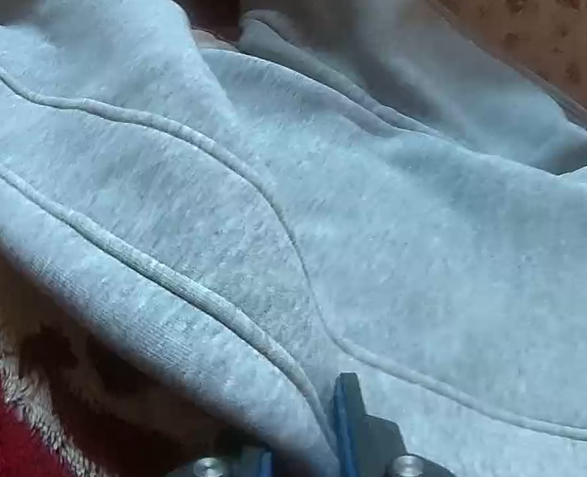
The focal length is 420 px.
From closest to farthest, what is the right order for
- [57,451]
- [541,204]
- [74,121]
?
[57,451] → [74,121] → [541,204]

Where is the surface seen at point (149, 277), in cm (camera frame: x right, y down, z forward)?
(-3.7, 1.0, 10.2)

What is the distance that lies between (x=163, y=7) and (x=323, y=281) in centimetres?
16.3

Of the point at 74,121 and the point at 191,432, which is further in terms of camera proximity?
the point at 74,121

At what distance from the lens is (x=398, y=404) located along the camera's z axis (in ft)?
0.410

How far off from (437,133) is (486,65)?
0.384 ft

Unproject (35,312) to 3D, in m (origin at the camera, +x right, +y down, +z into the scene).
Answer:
(-0.093, 0.024, 0.126)

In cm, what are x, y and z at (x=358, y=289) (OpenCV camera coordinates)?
(2.4, 1.9, 15.3)

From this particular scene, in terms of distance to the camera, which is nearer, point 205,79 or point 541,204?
point 205,79

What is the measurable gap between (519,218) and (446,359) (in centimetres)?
9.5

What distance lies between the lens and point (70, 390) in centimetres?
11.5

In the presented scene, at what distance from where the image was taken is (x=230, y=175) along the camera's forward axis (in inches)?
5.04

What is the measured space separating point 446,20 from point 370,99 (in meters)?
0.153

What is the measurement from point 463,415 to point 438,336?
0.105 feet

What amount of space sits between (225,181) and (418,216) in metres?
0.098

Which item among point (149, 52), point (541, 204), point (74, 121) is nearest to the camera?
point (74, 121)

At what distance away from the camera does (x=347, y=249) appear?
164 millimetres

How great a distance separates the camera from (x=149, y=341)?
0.301 ft

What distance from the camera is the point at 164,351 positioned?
9.1cm

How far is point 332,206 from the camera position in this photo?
7.04 inches

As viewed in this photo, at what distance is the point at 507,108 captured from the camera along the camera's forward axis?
0.286 m

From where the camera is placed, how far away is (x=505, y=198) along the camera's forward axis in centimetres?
19.7

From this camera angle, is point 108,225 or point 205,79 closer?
point 108,225
